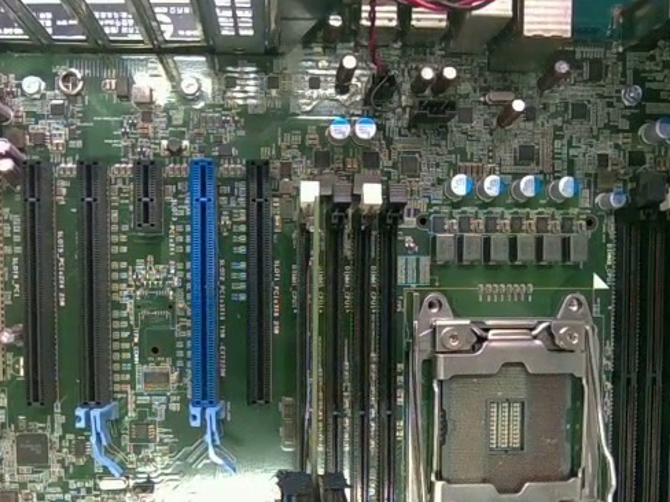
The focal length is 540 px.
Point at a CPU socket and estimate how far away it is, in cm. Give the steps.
Pixel: (510, 457)
Edge pixels: (408, 423), (604, 423)
Apparent size = 604 - 408 = 196 px
Actual size ≈ 7.8 cm
Depth = focal length × actual size / apparent size = 540 × 7.8 / 196 = 21.5 cm
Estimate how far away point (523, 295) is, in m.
0.213
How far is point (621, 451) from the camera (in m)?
0.213
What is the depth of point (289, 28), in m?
0.202
